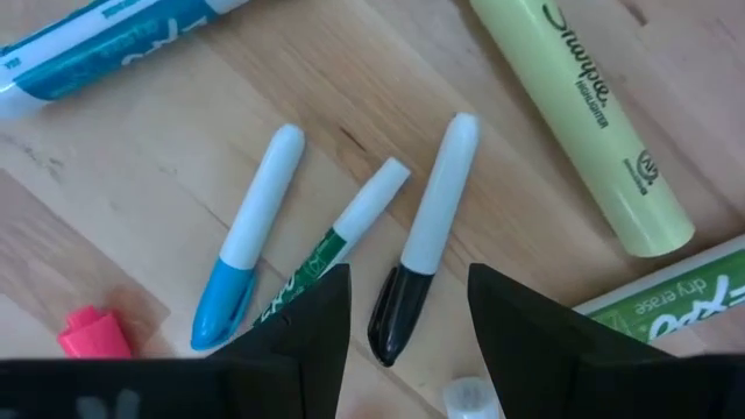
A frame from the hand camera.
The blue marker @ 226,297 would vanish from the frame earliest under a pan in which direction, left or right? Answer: Right.
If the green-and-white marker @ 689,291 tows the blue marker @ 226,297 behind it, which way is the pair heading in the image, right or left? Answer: Right.
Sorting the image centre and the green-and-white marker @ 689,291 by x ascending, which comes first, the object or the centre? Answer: The centre.
